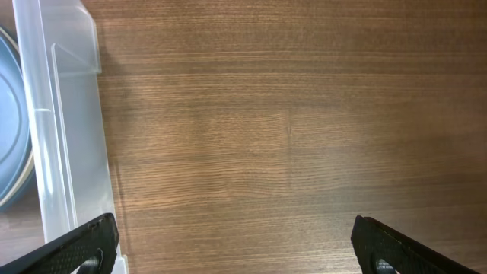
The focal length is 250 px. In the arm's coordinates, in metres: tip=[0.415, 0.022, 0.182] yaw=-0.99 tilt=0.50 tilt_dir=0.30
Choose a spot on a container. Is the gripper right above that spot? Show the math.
Container: at (56, 27)
Where the gripper would land: (217, 174)
Error right in the picture ~ -0.116 m
Error up in the picture ~ 0.112 m
Picture right, in the arm's axes = (cos(yaw), sin(yaw)) = (cos(-0.99), sin(-0.99)) = (0.549, -0.836)
Picture up, in the arm's axes = (-sin(yaw), cos(yaw)) = (0.836, 0.549)
Move = error right * picture right + error up * picture up = -0.116 * (0.549, -0.836) + 0.112 * (0.836, 0.549) = (0.030, 0.158) m
New position = tip + move = (0.415, 0.022) + (0.030, 0.158) = (0.445, 0.180) m
Distance to move = sqrt(0.030**2 + 0.158**2) = 0.161 m
Lined up (within 0.02 m)? 0.161 >= 0.02, so no
